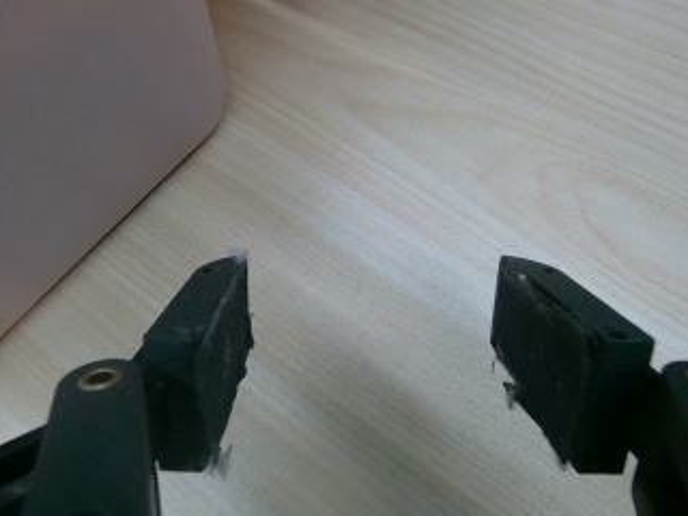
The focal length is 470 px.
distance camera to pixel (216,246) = 15.4 cm
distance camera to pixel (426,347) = 14.1 cm
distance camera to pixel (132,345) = 14.0 cm
